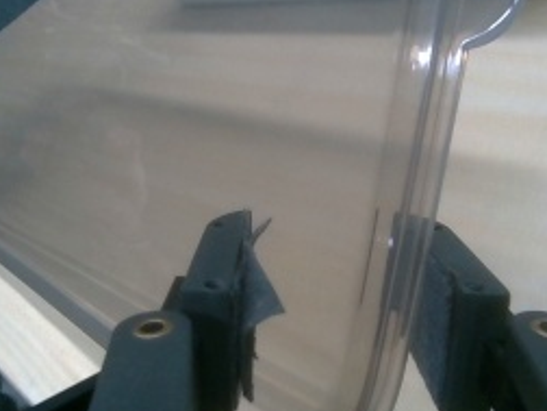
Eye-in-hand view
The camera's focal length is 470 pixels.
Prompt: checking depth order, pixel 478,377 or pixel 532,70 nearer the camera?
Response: That's pixel 478,377.

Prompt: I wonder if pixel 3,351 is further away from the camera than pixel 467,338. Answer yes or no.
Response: yes

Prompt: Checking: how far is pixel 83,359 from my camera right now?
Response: Looks like 19.7 cm.

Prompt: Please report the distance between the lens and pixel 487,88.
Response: I'd estimate 20.1 cm.

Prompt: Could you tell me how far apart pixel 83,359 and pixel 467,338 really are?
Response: Straight line: 17.3 cm.

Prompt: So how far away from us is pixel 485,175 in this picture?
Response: Pixel 485,175 sits about 17.6 cm away.

